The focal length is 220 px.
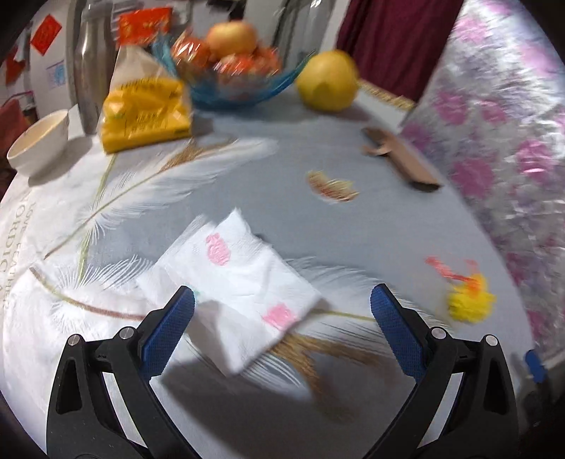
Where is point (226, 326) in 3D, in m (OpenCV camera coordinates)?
(-0.032, 0.056, 0.111)

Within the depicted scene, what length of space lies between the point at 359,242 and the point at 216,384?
0.162 m

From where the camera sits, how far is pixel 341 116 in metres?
0.400

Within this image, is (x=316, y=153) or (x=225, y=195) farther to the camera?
(x=316, y=153)

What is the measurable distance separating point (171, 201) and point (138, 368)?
14.9 centimetres

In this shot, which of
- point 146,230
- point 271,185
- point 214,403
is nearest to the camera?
point 214,403

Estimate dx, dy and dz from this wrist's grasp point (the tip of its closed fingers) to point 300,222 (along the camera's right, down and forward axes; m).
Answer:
(0.015, -0.038, 0.059)

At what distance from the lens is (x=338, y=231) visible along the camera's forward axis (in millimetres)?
192

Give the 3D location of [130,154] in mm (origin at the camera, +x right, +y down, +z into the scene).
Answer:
(-179, -84, 198)

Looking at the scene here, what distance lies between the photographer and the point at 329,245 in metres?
0.180

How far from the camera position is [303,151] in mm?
267

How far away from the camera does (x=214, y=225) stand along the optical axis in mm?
162

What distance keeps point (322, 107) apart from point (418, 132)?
34.5 cm

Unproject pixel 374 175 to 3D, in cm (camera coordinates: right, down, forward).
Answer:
(12.5, -7.0, 27.5)

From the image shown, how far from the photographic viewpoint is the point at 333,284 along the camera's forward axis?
0.158m

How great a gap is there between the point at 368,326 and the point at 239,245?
110 millimetres

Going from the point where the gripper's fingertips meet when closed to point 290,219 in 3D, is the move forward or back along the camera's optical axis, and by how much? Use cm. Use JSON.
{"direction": "forward", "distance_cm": 5.8}

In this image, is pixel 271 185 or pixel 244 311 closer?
pixel 244 311

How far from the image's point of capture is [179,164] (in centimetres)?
20.3

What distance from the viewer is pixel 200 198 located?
18.0 centimetres

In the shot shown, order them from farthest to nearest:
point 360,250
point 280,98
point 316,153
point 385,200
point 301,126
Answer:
point 280,98 > point 301,126 > point 316,153 > point 385,200 > point 360,250

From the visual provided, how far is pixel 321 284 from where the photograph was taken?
15.5 cm

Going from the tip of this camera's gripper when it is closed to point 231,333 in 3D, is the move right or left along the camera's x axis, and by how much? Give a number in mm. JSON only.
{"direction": "left", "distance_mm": 29}

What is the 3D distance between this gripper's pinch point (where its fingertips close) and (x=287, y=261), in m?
0.033

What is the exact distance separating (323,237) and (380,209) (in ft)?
0.300

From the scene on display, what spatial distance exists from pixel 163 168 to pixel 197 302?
0.149 metres

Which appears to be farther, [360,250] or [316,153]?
[316,153]
